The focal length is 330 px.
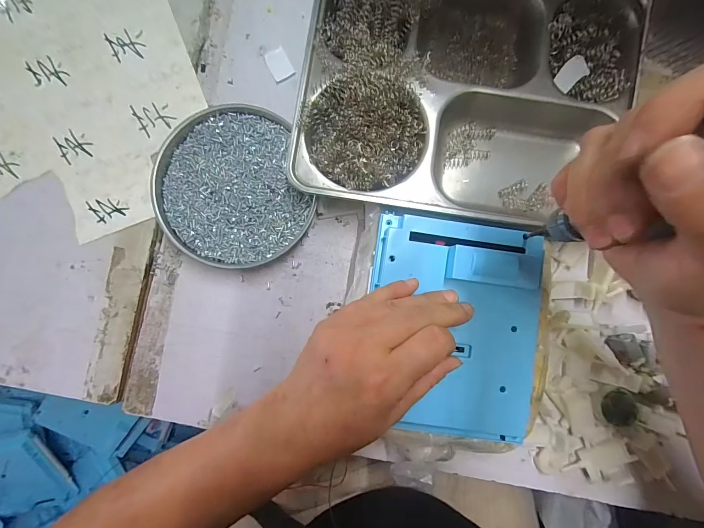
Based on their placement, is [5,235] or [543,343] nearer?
[543,343]

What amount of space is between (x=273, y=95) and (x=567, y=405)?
0.383m

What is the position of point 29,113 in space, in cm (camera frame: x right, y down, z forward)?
(-29.2, -13.7, 29.7)

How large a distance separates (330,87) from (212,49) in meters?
0.132

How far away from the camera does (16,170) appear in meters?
0.294

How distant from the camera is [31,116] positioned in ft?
0.975

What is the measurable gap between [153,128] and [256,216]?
0.120 metres

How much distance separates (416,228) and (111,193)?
267 millimetres

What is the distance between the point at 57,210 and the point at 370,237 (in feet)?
0.913

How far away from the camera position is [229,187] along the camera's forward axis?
28.9 cm

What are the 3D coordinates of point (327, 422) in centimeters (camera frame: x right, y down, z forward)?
(-1.4, 9.2, 19.0)

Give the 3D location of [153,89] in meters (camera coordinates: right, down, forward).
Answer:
(-0.178, -0.156, 0.293)

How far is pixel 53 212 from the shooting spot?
29.1cm

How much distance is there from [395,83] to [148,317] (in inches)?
11.60

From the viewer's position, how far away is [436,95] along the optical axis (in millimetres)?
269

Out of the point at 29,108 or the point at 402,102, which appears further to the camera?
the point at 29,108

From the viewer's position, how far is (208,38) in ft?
1.002

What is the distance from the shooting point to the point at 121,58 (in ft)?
0.967

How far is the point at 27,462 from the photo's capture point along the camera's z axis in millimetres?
556

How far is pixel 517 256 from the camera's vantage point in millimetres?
228
